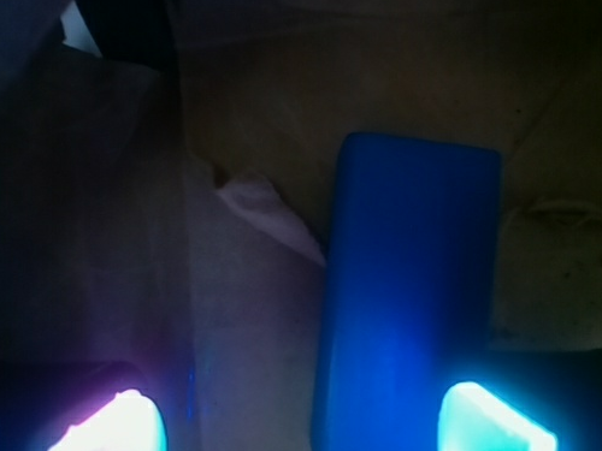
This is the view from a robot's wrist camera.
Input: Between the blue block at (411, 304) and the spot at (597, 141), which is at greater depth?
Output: The spot at (597, 141) is the farther one.
